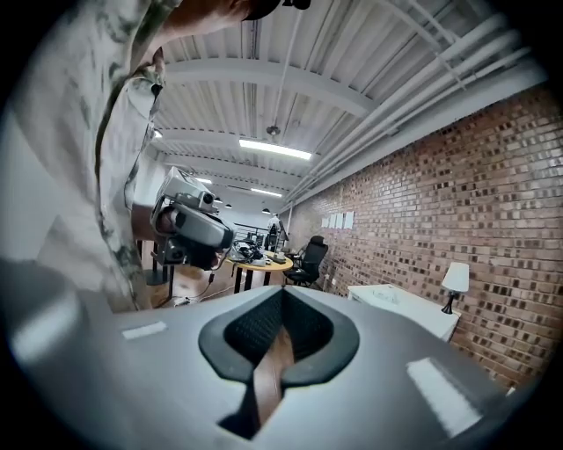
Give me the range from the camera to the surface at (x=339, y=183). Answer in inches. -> 99.6 inches
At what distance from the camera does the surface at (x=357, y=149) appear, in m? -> 1.670 meters
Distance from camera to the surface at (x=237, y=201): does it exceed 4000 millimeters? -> yep
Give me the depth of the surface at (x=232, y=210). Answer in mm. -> 4962 millimeters
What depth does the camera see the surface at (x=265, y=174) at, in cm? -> 409.7 centimeters
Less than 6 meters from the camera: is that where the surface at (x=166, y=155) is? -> yep
